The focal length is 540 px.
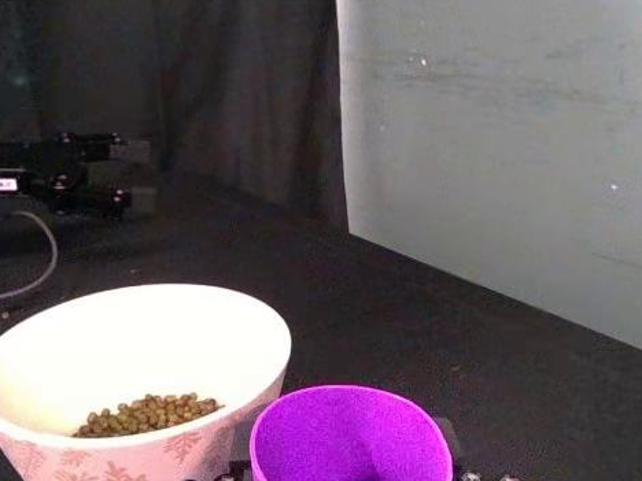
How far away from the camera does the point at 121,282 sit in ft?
1.618

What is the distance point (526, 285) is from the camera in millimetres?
781

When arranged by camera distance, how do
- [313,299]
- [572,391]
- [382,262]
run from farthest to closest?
[382,262]
[313,299]
[572,391]

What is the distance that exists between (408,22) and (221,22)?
30.6cm

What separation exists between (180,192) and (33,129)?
257mm

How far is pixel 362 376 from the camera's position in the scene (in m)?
0.368

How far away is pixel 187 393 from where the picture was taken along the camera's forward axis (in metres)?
0.300

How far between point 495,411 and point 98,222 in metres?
0.508

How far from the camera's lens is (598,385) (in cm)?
34.7

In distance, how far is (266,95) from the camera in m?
0.962

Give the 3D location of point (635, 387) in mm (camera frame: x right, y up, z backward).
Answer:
(199, -93, -344)

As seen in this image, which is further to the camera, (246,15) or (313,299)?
(246,15)

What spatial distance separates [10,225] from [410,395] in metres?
0.516

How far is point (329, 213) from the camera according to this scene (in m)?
0.935

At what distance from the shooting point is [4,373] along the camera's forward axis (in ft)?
0.763

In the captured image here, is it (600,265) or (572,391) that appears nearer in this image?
(572,391)

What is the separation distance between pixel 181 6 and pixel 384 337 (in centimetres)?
69.1

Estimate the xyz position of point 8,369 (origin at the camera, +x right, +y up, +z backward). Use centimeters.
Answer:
(-14.0, -5.8, -23.7)

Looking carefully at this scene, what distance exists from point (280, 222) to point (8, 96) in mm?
480

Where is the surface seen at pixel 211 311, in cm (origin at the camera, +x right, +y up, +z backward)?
(-6.0, -3.9, -29.3)

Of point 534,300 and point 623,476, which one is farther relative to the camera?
point 534,300

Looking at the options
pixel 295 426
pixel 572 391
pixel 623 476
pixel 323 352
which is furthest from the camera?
pixel 323 352

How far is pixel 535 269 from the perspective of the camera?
30.08 inches
